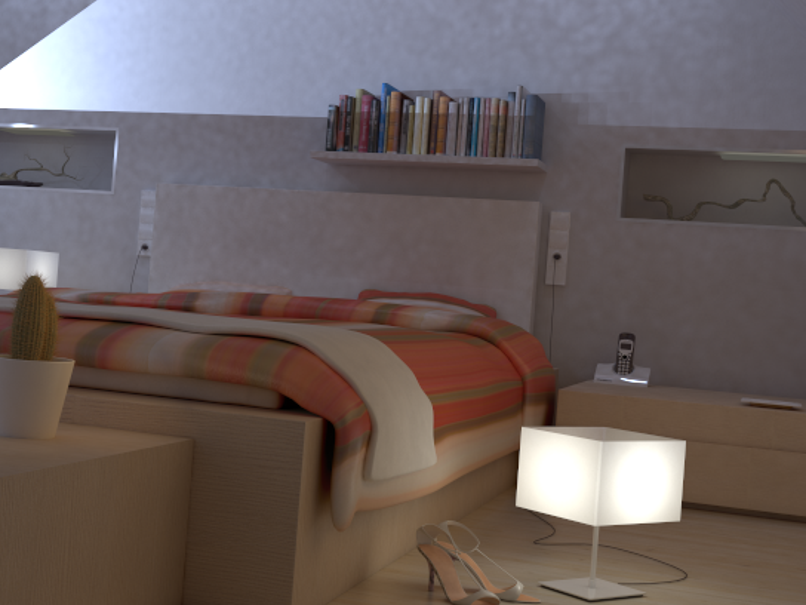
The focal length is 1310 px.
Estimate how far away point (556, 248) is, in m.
5.131
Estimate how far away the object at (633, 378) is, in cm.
484.0
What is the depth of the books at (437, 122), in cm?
521.2
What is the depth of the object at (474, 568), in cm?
267.4
